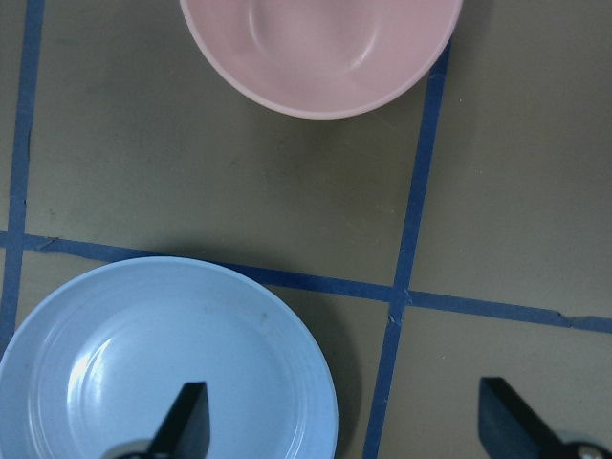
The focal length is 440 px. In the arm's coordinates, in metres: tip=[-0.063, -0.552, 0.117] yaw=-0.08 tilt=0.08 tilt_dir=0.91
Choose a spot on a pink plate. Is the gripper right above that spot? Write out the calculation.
Pink plate: pixel (321, 59)
Where the gripper would land: (319, 313)
Offset right in the image: about 0.004 m
Offset up in the image: about 0.151 m
Image right, in the arm's axes = (cos(yaw), sin(yaw)) = (cos(-0.08), sin(-0.08)) = (0.997, -0.080)
Image up, in the arm's axes = (-sin(yaw), cos(yaw)) = (0.080, 0.997)
Move = offset right * image right + offset up * image up = 0.004 * (0.997, -0.080) + 0.151 * (0.080, 0.997) = (0.016, 0.150) m
New position = tip + move = (-0.063, -0.552) + (0.016, 0.150) = (-0.047, -0.402) m
Length of the move = sqrt(0.016^2 + 0.150^2) = 0.151 m
Lined up (within 0.02 m)? 0.151 >= 0.02, so no
